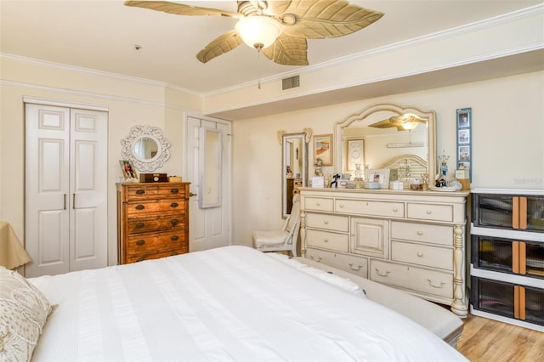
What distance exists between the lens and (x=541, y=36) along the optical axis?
216cm

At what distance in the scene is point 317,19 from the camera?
5.20 feet

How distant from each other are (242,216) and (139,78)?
103 inches

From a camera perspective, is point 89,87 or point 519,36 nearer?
point 519,36

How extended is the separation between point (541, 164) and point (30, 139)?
5.23 m

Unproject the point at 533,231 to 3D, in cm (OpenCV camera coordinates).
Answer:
(218, 42, 238)

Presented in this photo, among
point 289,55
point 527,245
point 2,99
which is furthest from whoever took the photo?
point 2,99

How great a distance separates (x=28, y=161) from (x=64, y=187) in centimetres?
45

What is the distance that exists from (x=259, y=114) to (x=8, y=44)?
9.73 feet

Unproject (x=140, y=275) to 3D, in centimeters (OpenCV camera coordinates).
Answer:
(-80, 57, 173)

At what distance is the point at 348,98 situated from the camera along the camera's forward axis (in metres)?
3.51

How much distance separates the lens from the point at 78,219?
3.56 m

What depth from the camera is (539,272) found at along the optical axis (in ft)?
7.81

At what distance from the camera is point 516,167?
271cm

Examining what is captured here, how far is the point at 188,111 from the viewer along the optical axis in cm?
441

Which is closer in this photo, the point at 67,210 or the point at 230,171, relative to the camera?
the point at 67,210

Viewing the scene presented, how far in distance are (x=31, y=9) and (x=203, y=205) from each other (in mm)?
3054

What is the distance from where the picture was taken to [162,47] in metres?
2.90

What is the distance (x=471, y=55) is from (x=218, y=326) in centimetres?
283

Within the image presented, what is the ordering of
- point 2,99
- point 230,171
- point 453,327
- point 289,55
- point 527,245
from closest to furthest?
point 453,327, point 289,55, point 527,245, point 2,99, point 230,171

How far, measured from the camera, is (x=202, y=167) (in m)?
4.59

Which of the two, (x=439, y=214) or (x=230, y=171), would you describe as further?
(x=230, y=171)

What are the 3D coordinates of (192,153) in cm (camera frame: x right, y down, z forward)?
(-125, -43, 448)
